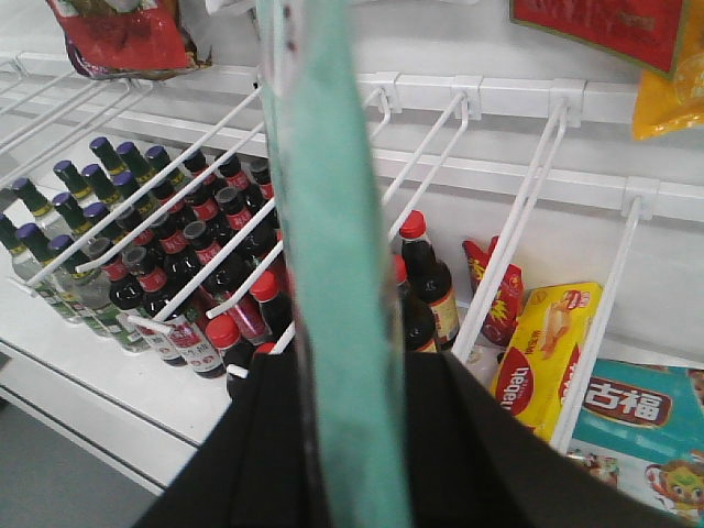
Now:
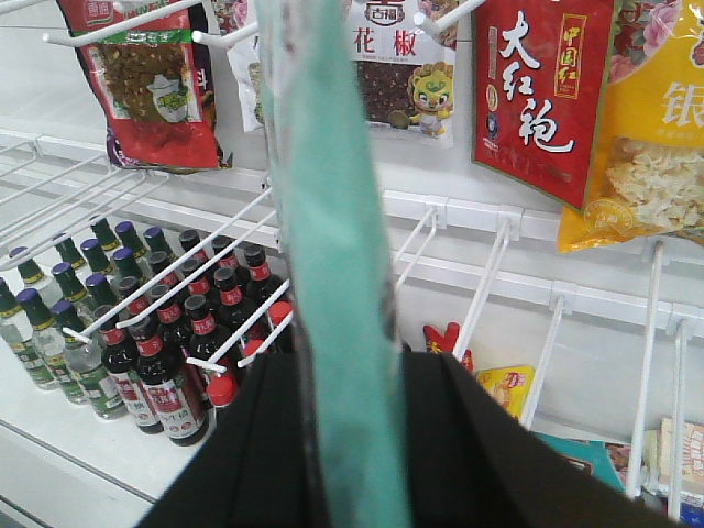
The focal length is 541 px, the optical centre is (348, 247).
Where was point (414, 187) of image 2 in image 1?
[436, 67]
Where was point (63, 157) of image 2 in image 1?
[47, 75]
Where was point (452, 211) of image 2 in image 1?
[488, 95]
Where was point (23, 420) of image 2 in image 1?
[55, 356]
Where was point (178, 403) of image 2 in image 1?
[195, 337]
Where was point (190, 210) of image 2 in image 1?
[187, 123]
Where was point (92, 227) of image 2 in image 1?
[94, 150]
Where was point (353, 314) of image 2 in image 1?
moved
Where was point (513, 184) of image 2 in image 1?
[570, 48]
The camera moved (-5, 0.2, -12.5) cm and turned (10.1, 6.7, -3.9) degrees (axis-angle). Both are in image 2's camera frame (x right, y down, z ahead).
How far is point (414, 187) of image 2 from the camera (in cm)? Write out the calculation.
Same point in image 1: (436, 67)
Lens distortion: small
Corrected for the turn = (436, 67) rotated by (-10.1, -6.7, 3.9) degrees = (378, 174)
Parallax in x = 378 - 414 = -36 px
Pixels from centre = 378 - 348 = 30 px
Depth = (focal length · move right - pixels from centre · move ahead) / parallax = (541 · (-5) - 30 · (-12.5)) / (-36) = (-2705 - (-375)) / (-36) = -2330 / (-36) = 64.7 cm
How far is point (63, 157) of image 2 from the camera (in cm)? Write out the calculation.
Same point in image 1: (47, 75)
Lens distortion: small
Corrected for the turn = (47, 75) rotated by (-10.1, -6.7, 3.9) degrees = (-16, 144)
Parallax in x = -16 - 63 = -79 px
Pixels from centre = -16 - 348 = -364 px
Depth = (focal length · move right - pixels from centre · move ahead) / parallax = (541 · (-5) - (-364) · (-12.5)) / (-79) = (-2705 - 4550) / (-79) = -7255 / (-79) = 91.8 cm
